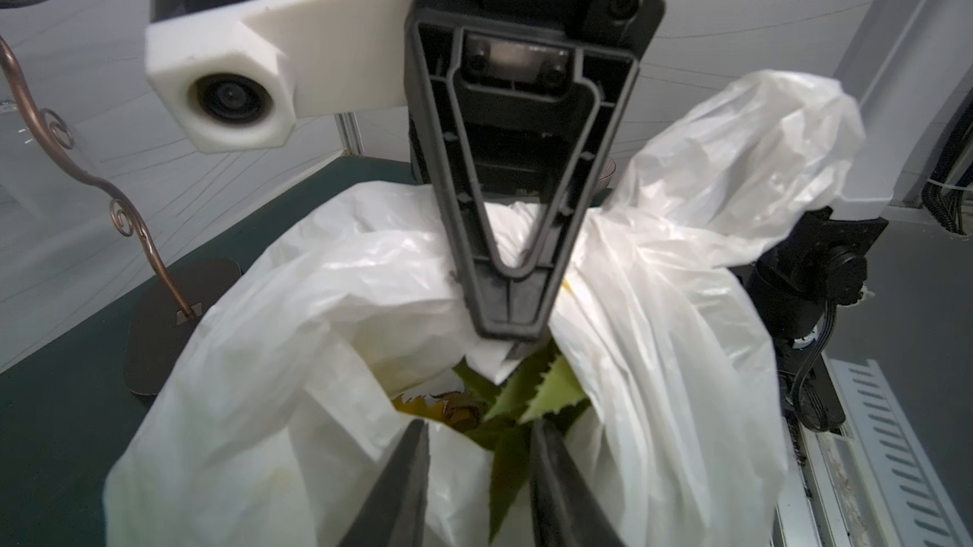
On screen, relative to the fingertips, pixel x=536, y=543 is lower.
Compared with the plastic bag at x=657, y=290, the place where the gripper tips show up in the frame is lower.
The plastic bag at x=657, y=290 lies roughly 5.8 cm from the fingertips.
